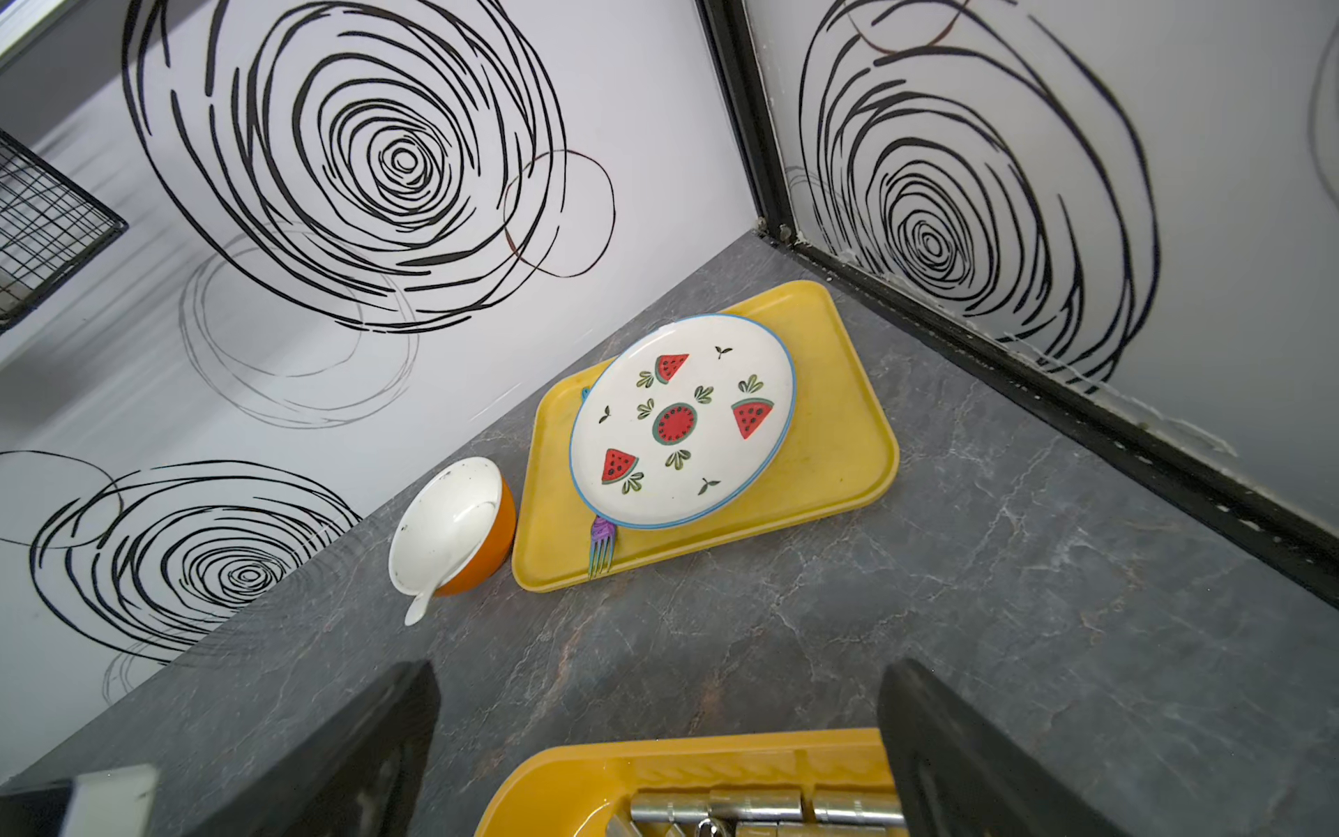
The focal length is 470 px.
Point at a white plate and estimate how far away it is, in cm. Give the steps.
Pixel: (681, 425)
Edges: (588, 506), (776, 337)
Size in pixels = √((776 - 588)² + (506 - 337)²) = 253 px
True size ≈ 20.2 cm
Depth = focal length · true size / size in pixels = 470 · 20.2 / 253 = 37.5 cm
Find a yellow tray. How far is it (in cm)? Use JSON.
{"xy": [830, 472], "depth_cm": 32.2}
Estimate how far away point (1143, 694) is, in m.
0.203
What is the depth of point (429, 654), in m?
0.395
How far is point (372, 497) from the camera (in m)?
0.580
